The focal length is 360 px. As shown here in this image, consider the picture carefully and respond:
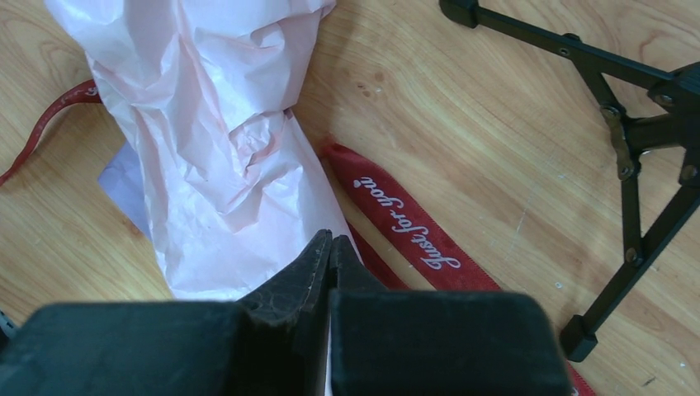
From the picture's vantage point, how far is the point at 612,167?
0.176 m

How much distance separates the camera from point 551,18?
0.581 feet

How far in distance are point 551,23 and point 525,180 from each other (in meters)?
0.080

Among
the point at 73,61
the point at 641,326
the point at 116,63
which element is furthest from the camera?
the point at 73,61

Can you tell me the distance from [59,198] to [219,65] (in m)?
0.177

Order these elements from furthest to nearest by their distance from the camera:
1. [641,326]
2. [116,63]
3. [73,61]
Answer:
[73,61]
[641,326]
[116,63]

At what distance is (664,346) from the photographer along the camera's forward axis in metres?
0.176

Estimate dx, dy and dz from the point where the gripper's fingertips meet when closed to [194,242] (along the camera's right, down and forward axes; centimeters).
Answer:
(-6.3, 0.3, 1.0)

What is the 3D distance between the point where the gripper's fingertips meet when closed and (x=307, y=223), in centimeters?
1.2

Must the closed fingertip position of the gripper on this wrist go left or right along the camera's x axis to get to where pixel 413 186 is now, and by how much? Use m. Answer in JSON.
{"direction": "right", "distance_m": 0.042}

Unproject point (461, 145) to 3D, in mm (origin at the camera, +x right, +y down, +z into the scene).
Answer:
(61, -27, 188)

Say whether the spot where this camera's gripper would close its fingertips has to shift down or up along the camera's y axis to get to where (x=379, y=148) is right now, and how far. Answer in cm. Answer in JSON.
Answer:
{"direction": "up", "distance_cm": 4.4}

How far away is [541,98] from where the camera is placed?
0.590 ft

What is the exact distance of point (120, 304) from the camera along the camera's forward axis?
34 mm

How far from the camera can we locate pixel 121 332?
0.032 m

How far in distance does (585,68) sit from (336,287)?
0.140m

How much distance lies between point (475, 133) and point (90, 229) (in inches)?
9.66

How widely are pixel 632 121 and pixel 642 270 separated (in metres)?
0.065

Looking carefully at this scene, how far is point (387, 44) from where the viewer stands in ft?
0.628

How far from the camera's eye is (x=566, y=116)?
17.8 cm

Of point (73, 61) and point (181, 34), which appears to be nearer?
point (181, 34)

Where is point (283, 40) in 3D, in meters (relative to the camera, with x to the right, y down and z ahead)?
(-0.026, -0.065, 0.148)

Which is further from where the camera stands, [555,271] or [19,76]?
[19,76]

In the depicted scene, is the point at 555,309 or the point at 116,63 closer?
the point at 116,63

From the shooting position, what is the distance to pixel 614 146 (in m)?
0.167

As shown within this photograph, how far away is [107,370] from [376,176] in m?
0.169

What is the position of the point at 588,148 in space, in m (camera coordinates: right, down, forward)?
(0.122, -0.024, 0.177)
